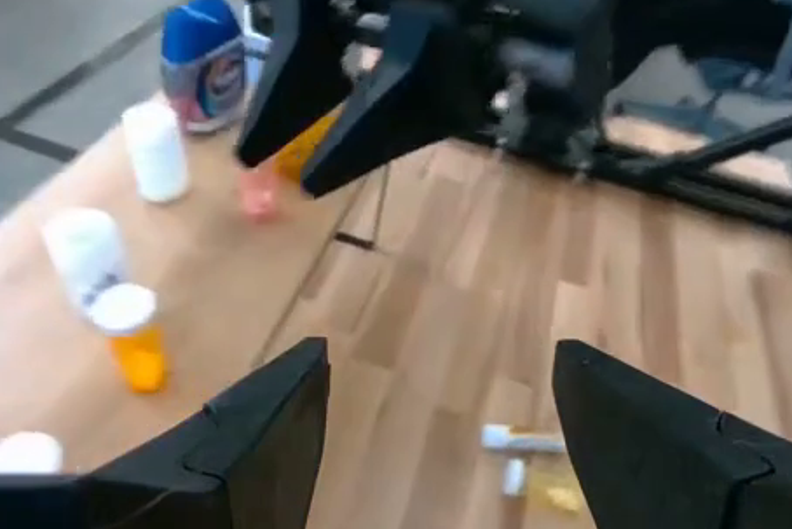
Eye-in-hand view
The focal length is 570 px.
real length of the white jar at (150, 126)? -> 6.5cm
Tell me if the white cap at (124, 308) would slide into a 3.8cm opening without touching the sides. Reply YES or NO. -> YES
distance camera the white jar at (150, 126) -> 35.6cm
